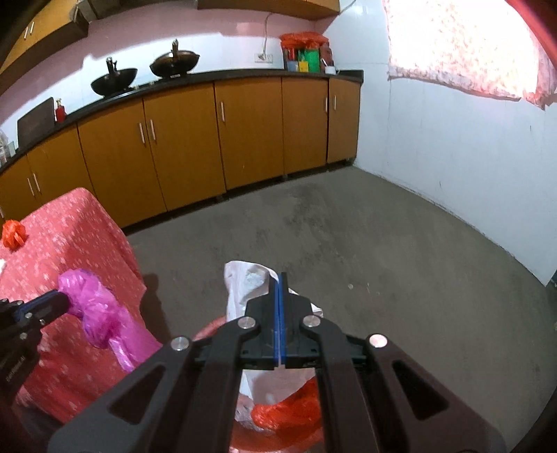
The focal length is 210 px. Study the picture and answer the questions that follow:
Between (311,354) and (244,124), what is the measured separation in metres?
1.258

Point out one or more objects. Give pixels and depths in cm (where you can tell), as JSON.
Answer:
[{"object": "crumpled white paper sheet", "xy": [248, 289], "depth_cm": 12.4}, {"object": "pink plastic bag", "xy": [101, 321]}, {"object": "red flowered tablecloth", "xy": [70, 244]}, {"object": "red trash bin", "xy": [306, 430]}]

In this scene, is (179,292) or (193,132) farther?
(193,132)

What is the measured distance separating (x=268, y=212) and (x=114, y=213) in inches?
35.87

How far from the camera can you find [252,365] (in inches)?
2.61

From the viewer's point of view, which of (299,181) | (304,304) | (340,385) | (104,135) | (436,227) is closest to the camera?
(340,385)

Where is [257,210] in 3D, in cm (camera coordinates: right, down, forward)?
(-11.3, -9.6, 122.9)

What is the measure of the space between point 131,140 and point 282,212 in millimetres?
921

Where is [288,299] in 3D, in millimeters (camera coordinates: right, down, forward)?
(5, 34, 97)

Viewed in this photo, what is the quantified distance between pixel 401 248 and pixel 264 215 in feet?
2.453

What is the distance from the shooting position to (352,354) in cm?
6.4

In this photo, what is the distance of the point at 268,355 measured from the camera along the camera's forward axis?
0.066 meters

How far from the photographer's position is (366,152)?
163.3 centimetres

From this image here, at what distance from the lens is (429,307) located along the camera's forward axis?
0.626 m

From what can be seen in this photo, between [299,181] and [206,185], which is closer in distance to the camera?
[206,185]

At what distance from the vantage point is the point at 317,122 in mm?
1369

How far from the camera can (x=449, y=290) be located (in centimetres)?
66.4

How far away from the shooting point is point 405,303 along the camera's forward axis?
2.176ft
